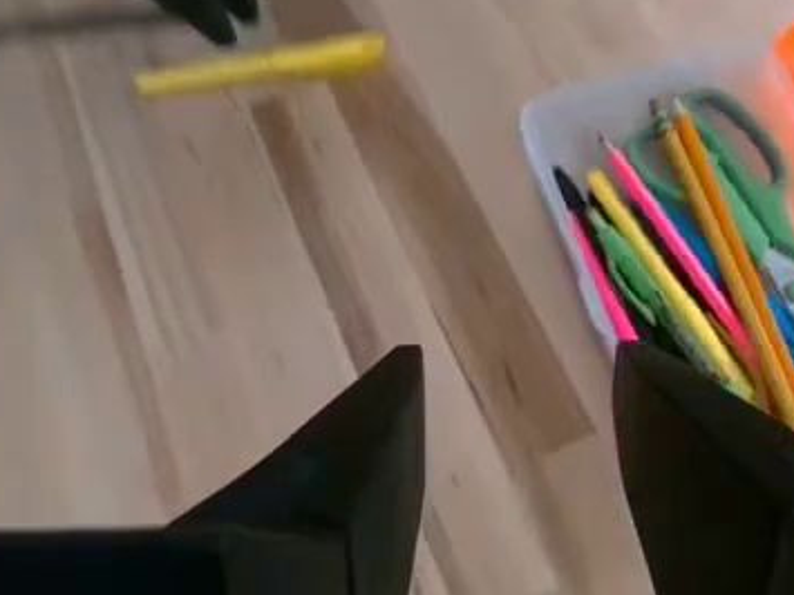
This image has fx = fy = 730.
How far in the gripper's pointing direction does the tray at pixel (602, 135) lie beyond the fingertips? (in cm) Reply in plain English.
About 26.8 centimetres, forward only.
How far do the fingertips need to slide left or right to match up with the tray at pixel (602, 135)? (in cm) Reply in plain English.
Roughly 6.7 centimetres right.
